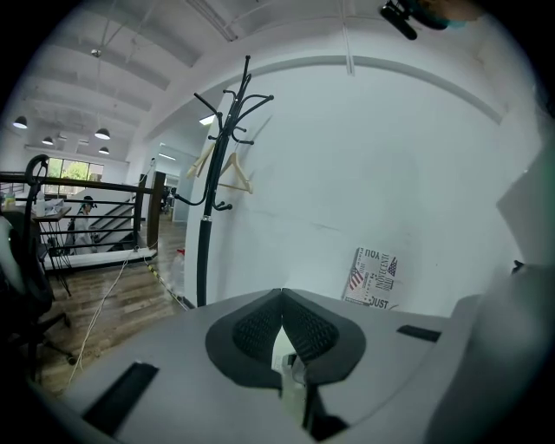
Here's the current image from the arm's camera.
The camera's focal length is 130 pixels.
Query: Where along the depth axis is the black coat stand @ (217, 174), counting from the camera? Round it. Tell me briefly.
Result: Close to 0.50 metres.
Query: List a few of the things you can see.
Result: Coat stand, hangers, white wall, office chair, railing, ceiling lamps
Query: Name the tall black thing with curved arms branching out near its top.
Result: It is a coat stand.
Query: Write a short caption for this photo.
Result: A gripper points across a pale surface towards a white wall in a bright, open office.
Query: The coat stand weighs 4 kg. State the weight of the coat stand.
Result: 4 kg
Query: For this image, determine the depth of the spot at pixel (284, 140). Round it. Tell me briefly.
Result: About 0.63 metres.
